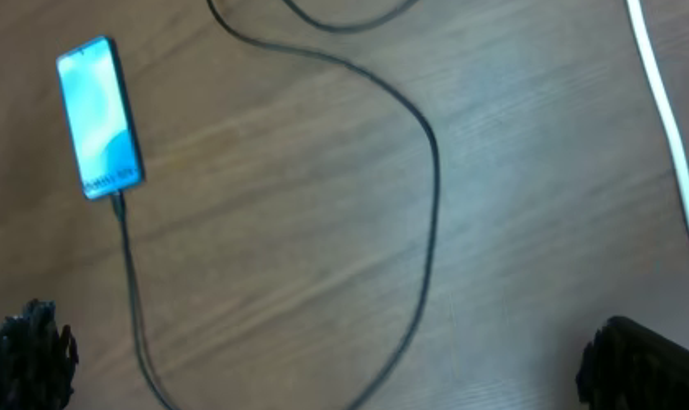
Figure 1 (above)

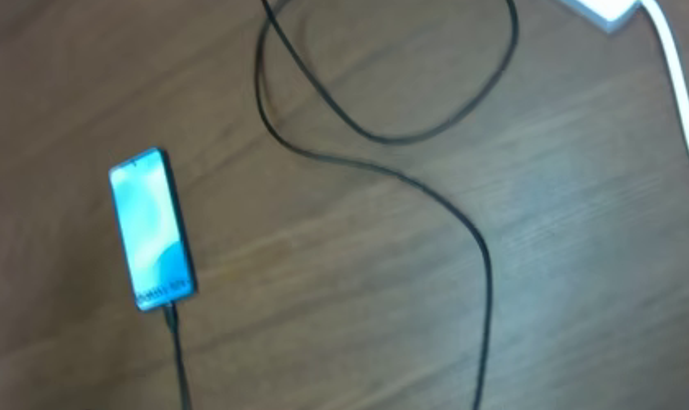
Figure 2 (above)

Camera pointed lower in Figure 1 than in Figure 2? yes
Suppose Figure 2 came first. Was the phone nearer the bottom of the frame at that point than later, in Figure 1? yes
